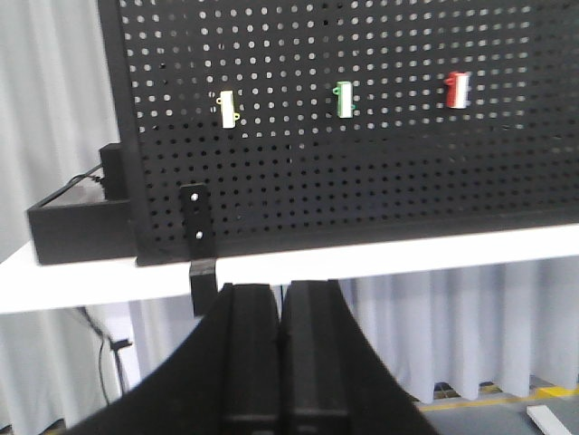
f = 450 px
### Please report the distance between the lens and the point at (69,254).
Approximately 54.8 cm.

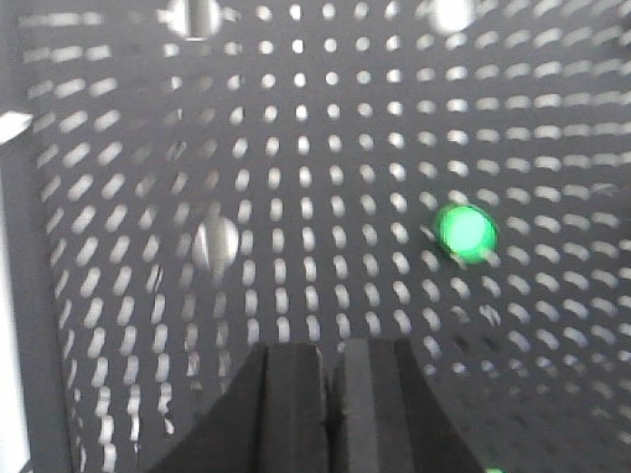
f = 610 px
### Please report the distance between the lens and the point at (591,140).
Approximately 31.4 cm.

